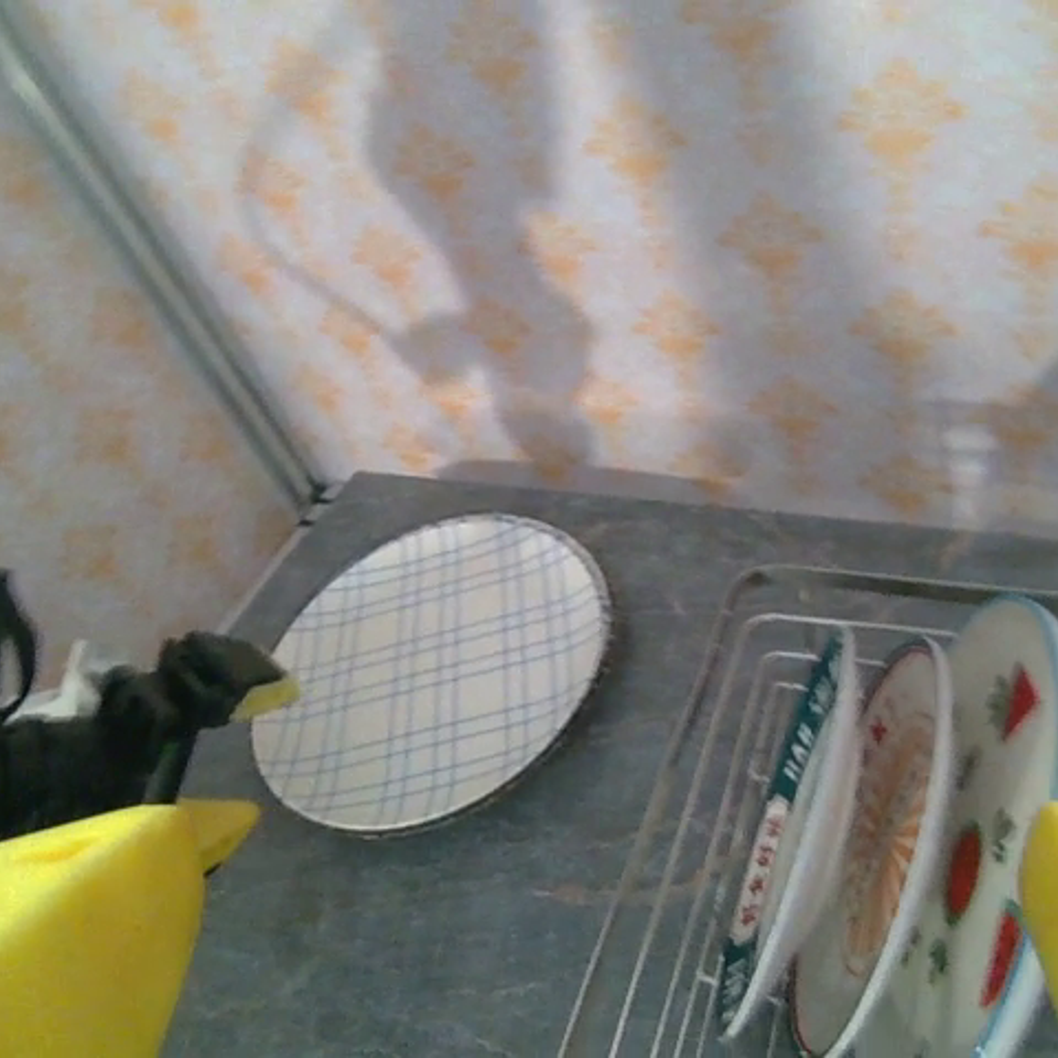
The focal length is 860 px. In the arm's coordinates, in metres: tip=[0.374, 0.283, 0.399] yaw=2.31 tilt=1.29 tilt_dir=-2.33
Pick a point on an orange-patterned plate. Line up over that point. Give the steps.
Orange-patterned plate: at (847, 959)
Where the gripper would land: below the image
Offset right in the image ≈ 0.019 m
Offset up in the image ≈ 0.080 m
Image right, in the arm's axes = (cos(yaw), sin(yaw)) = (cos(2.31), sin(2.31)) = (-0.674, 0.739)
Image up, in the arm's axes = (-sin(yaw), cos(yaw)) = (-0.739, -0.674)
Move = offset right * image right + offset up * image up = 0.019 * (-0.674, 0.739) + 0.080 * (-0.739, -0.674) = (-0.072, -0.040) m
Goal = tip + move = (0.374, 0.283) + (-0.072, -0.040) = (0.302, 0.243) m
Length of the move = sqrt((-0.072)^2 + (-0.040)^2) = 0.082 m
Lined up before moving (within 0.02 m)? 0.082 >= 0.02, so no
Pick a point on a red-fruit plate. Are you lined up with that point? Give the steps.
Red-fruit plate: at (968, 981)
Where the gripper would land: below the image
Offset right in the image ≈ 0.058 m
Offset up in the image ≈ 0.067 m
Image right, in the arm's axes = (cos(yaw), sin(yaw)) = (cos(2.31), sin(2.31)) = (-0.674, 0.739)
Image up, in the arm's axes = (-sin(yaw), cos(yaw)) = (-0.739, -0.674)
Move = offset right * image right + offset up * image up = 0.058 * (-0.674, 0.739) + 0.067 * (-0.739, -0.674) = (-0.089, -0.002) m
Goal = tip + move = (0.374, 0.283) + (-0.089, -0.002) = (0.285, 0.281) m
Length of the move = sqrt((-0.089)^2 + (-0.002)^2) = 0.089 m
Lined up (within 0.02 m)? 0.089 >= 0.02, so no
